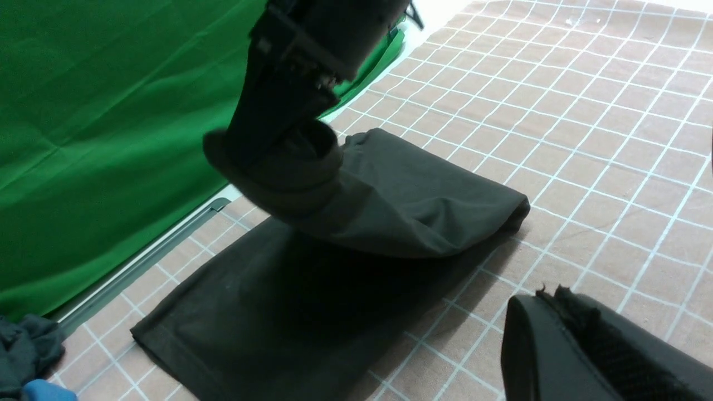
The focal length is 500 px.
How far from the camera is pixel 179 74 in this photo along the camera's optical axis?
1.899ft

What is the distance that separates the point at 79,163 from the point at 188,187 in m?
0.131

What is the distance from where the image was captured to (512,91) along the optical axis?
678 millimetres

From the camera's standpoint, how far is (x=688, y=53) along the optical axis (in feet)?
2.135

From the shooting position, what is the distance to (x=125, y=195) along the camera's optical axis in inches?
22.56

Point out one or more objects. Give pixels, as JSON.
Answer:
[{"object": "dark cloth", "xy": [401, 200]}]

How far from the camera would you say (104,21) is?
503mm

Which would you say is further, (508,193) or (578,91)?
(578,91)

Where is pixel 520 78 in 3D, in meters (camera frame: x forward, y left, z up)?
(0.694, -0.222, 0.177)

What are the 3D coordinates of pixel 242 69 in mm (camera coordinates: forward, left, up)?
(635, 146, 173)

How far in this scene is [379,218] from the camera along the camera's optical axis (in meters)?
0.409

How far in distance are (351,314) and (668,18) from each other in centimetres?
61.8

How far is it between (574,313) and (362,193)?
0.305m

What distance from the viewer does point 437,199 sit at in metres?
0.518

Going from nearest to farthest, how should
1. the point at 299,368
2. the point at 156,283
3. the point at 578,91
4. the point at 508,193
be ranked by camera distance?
the point at 299,368, the point at 508,193, the point at 156,283, the point at 578,91

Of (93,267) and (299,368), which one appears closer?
(299,368)

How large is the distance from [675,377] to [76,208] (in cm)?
57.6

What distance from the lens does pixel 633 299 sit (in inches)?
17.05
